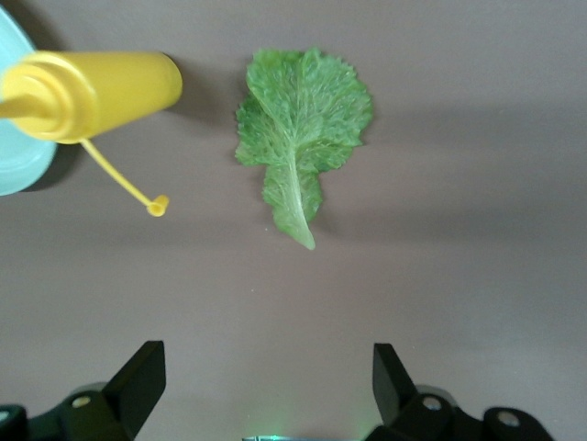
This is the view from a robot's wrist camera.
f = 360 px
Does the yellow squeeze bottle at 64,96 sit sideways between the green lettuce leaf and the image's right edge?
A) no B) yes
A

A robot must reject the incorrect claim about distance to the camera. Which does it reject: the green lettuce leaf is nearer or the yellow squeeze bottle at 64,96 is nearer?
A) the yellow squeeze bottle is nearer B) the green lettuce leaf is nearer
B

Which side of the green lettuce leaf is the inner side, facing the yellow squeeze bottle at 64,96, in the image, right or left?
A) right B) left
B

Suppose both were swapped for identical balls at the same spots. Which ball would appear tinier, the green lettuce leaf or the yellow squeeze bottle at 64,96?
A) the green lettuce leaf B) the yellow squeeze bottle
A

